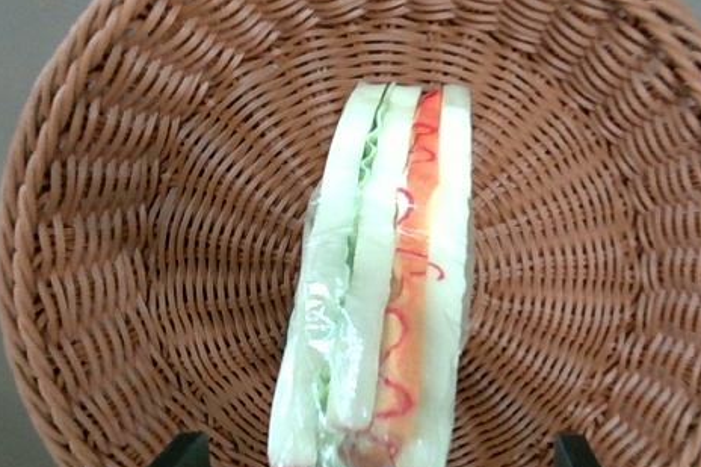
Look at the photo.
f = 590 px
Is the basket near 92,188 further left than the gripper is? yes
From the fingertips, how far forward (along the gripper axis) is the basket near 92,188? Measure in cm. ~7.6 centimeters
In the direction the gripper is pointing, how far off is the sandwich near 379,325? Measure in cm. ~0.8 centimeters
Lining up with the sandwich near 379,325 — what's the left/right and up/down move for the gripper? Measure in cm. left 0.2 centimeters, up 3.2 centimeters
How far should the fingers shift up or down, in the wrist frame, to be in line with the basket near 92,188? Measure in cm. up 6.7 centimeters
